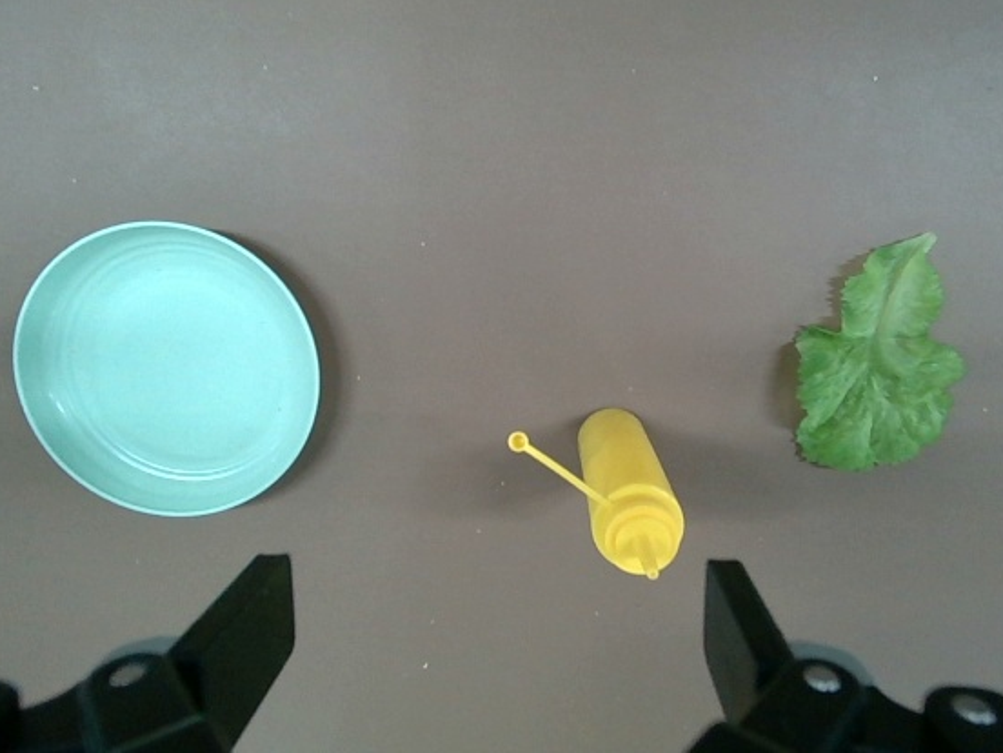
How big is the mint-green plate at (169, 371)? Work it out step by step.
Actual span ≈ 19.9 cm
Opposite edges: (15, 369), (318, 369)
Span in the image = 318 − 15 = 303 px
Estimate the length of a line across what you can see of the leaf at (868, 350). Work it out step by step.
Actual span ≈ 13.8 cm
Opposite edges: (852, 276), (894, 462)
Span in the image = √((894 − 852)² + (462 − 276)²) = 191 px
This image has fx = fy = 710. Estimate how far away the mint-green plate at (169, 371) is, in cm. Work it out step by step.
Distance from the camera = focal length × actual span / span in the image = 710 × 19.9 / 303 = 46.6 cm
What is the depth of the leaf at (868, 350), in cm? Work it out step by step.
Distance from the camera = focal length × actual span / span in the image = 710 × 13.8 / 191 = 51.3 cm
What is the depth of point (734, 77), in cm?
45.4
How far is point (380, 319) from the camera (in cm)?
47.8
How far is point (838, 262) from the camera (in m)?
0.477
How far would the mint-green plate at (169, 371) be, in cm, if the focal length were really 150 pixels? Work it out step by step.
Distance from the camera = focal length × actual span / span in the image = 150 × 19.9 / 303 = 9.9 cm
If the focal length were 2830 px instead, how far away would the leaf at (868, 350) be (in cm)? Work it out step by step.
Distance from the camera = focal length × actual span / span in the image = 2830 × 13.8 / 191 = 204.5 cm
